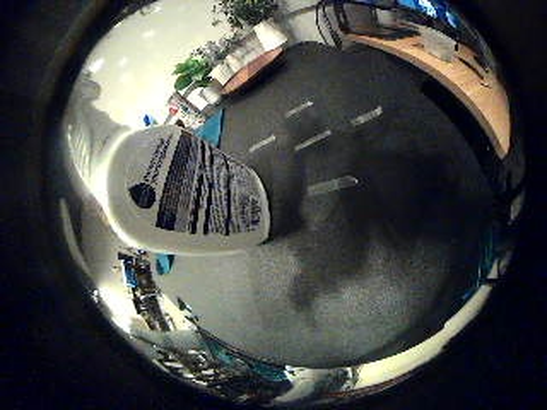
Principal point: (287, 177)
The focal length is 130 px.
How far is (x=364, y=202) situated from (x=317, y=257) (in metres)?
0.065

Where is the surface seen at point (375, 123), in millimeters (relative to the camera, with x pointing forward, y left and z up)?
(125, -97, 56)

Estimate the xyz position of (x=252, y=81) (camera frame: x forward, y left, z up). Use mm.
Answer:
(310, 110, 265)

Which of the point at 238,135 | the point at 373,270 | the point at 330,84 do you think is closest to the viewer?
the point at 373,270

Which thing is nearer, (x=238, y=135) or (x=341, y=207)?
(x=341, y=207)

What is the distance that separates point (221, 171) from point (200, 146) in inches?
1.05

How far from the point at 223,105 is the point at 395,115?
0.517m

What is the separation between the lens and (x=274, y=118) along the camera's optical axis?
0.211m

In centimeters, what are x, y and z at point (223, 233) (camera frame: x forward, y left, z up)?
(7.9, 4.8, -4.3)

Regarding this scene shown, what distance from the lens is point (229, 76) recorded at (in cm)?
47.1

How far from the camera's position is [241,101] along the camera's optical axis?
329 mm

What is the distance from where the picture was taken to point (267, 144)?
0.191 metres

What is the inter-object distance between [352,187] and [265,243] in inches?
4.26

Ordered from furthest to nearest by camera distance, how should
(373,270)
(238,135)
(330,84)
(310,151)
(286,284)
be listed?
(238,135) > (330,84) > (310,151) > (286,284) > (373,270)

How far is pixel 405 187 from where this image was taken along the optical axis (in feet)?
0.291

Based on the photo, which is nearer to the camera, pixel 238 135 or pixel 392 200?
pixel 392 200

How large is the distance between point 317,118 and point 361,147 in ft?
0.248

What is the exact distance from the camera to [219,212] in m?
0.082

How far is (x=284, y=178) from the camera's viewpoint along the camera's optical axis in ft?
0.498

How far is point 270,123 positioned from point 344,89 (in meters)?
0.132

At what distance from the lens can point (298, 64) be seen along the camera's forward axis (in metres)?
0.286

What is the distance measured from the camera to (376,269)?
2.97 inches
